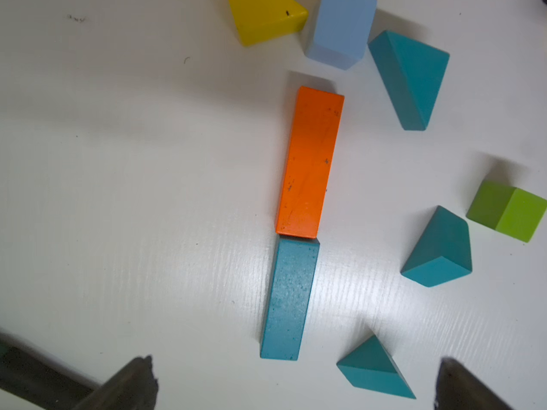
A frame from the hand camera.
1. The pale-blue cube at (337,29) closer than 3.7in to the fingertips?
No.
2. Would the hand remain short of the orange bar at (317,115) following a 6.6in forward move along its axis?
No.
3. From the wrist camera's point of view, how high or low is the orange bar relative to the gripper's aim? Measure in inches. Round it. Number only. Positive means down.
-2
4. Gripper needs to go left or right to reach the orange bar?
right
